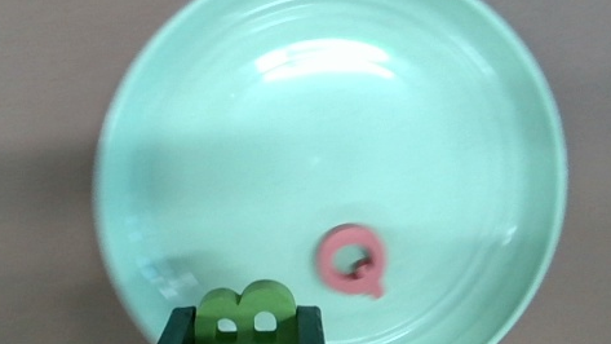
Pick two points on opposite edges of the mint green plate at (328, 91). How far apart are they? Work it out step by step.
Actual size ≈ 19.5 cm
Edges: (106, 119), (563, 205)
Apparent size = sqrt((563 - 106)^2 + (205 - 119)^2) = 465 px
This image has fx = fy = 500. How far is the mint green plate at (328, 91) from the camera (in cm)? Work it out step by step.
Distance from the camera = focal length * actual size / apparent size = 500 * 19.5 / 465 = 21.0 cm
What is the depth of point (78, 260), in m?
0.23
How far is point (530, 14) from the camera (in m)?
0.23
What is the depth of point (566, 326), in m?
0.25
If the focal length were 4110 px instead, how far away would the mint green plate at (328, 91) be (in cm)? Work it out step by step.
Distance from the camera = focal length * actual size / apparent size = 4110 * 19.5 / 465 = 172.4 cm
